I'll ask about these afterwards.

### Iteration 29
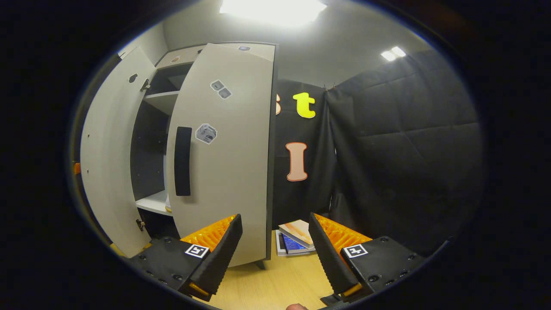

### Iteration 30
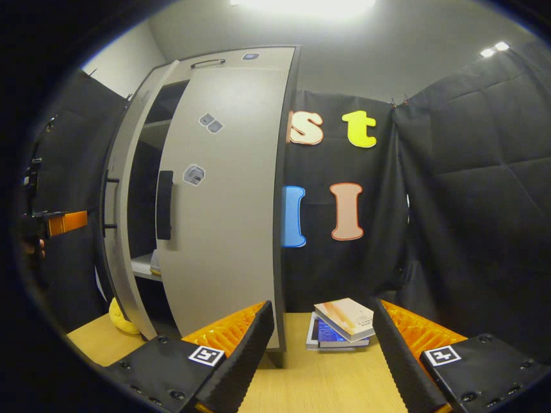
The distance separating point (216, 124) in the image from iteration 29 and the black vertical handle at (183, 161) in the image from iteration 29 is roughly 12.4 centimetres.
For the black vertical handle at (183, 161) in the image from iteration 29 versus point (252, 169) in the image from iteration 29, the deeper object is point (252, 169) in the image from iteration 29.
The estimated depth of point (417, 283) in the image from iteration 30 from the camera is 78.7 centimetres.
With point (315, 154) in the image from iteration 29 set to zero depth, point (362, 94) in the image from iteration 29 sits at -34.5 centimetres.
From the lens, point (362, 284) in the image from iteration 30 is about 95.6 centimetres away.
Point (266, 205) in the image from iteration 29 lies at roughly 36.5 centimetres from the camera.
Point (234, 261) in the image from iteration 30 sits 39.4 centimetres from the camera.
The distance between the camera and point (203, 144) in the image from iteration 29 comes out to 27.6 centimetres.
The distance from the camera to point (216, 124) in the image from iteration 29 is 28.9 centimetres.
